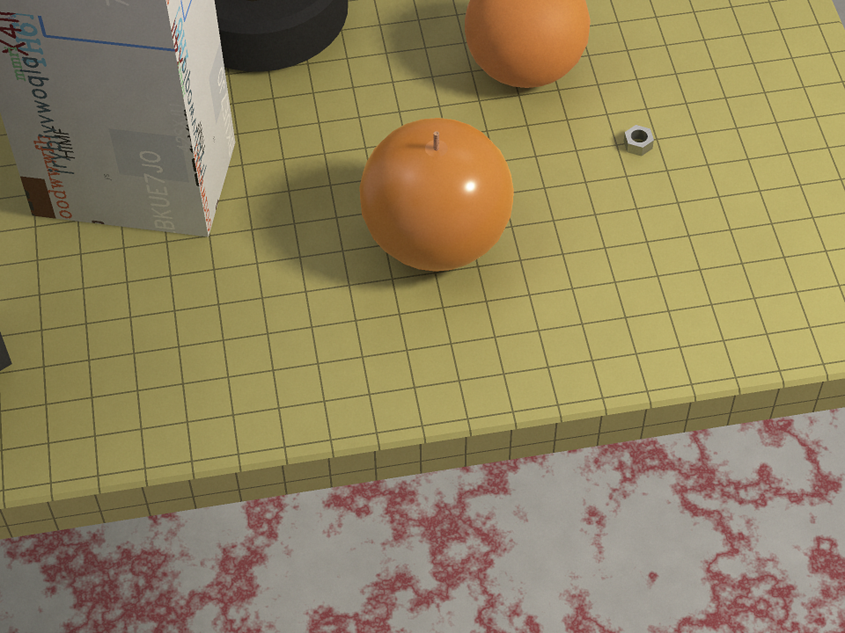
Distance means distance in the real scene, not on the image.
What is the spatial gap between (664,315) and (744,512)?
94.3 cm

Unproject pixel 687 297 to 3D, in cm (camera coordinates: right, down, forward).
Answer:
(12.2, -0.9, 80.4)

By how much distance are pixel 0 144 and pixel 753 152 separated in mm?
370

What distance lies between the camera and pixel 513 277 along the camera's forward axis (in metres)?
0.81

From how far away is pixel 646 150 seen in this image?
85.2 cm

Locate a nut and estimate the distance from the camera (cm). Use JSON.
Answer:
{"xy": [638, 134], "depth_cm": 85.7}

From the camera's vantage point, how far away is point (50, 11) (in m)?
0.71

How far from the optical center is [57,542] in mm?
1687

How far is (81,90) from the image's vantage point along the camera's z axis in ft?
2.47

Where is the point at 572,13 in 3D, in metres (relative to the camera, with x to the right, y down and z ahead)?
(0.072, -0.146, 0.842)

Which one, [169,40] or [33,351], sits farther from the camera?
[33,351]

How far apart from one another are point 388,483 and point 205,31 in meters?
1.00

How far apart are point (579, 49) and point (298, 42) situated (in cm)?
14.0

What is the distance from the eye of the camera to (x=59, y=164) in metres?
0.80

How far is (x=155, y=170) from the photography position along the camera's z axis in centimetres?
79.0

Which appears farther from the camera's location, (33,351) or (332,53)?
(332,53)

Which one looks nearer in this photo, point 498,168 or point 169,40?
point 169,40

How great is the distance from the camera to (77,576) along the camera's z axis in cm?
166.6
